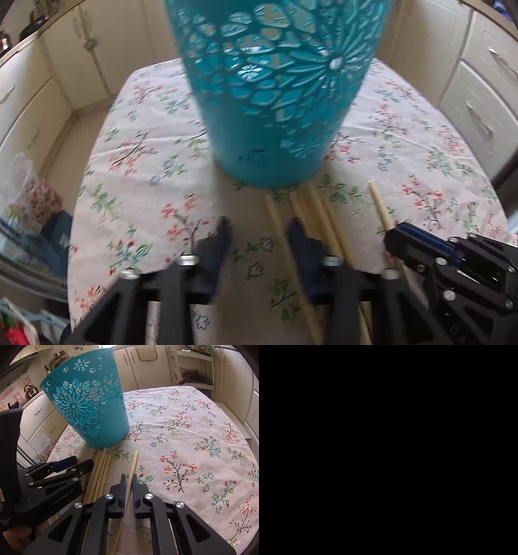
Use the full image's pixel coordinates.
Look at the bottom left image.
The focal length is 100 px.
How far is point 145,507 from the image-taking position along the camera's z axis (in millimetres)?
72

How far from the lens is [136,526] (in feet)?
0.295

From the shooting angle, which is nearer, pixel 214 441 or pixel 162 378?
pixel 214 441

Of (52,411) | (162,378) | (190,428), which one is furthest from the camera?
(52,411)

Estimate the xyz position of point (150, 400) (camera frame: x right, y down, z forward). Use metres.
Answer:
(0.061, -0.153, 0.256)

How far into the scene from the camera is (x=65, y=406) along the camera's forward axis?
0.103 meters

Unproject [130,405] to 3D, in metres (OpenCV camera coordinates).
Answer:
(0.002, -0.138, 0.265)

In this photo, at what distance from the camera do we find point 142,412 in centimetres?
22.6

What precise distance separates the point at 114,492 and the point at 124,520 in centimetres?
4.3

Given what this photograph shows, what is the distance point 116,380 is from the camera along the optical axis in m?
0.116

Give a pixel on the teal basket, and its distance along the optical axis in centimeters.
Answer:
[90, 409], 11.6 centimeters

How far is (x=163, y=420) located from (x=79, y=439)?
204mm

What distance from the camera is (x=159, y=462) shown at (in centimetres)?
13.6

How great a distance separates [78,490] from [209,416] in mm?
273

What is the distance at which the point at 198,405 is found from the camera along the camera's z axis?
0.632 feet

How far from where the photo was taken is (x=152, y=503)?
0.072 meters

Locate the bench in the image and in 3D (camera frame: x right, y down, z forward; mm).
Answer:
(186, 435), at (97, -31, 151)

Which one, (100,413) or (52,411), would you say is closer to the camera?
(100,413)

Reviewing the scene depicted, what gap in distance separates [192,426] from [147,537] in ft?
0.629

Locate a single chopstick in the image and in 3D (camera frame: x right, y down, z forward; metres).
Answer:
(132, 462), at (0.005, 0.014, 0.147)
